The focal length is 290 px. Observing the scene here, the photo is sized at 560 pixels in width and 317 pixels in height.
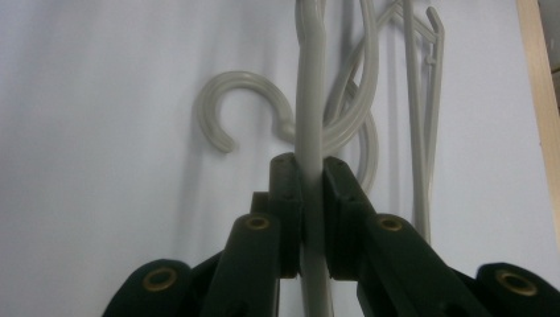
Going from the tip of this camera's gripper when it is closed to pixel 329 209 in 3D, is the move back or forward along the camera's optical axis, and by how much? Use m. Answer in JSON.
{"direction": "back", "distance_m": 0.026}

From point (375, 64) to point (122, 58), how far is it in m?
0.182

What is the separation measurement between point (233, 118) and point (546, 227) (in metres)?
0.331

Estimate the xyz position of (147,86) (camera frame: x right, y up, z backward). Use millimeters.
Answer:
(-80, 43, -172)

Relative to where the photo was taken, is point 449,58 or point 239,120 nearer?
point 239,120

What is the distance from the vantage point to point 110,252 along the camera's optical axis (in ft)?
0.482

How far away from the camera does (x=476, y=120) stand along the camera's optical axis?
0.935 ft

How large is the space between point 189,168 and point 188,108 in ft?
0.124

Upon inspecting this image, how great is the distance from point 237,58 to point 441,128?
0.195 m

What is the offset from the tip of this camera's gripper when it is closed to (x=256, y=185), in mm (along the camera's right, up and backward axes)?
(-23, -11, -72)

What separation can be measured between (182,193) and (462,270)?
22.9cm

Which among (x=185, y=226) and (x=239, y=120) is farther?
(x=239, y=120)

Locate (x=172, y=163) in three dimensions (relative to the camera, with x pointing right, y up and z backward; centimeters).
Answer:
(-6.3, -0.3, -16.8)

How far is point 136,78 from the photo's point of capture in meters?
0.171

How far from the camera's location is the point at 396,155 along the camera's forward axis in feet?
0.772

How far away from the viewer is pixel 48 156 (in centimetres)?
14.6

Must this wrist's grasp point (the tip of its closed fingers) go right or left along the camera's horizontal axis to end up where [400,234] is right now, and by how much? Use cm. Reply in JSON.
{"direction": "right", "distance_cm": 2.0}

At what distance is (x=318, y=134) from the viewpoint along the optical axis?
0.106 metres

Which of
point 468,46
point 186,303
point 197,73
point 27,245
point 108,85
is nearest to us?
point 186,303

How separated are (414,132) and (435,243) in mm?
93

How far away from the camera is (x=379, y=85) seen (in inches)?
9.63

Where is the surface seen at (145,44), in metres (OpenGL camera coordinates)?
(-0.083, 0.071, -0.177)

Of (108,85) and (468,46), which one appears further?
(468,46)

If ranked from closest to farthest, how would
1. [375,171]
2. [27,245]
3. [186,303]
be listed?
[186,303]
[27,245]
[375,171]

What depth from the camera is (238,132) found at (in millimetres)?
188

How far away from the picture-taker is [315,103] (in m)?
0.107

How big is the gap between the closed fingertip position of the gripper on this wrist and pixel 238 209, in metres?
0.077
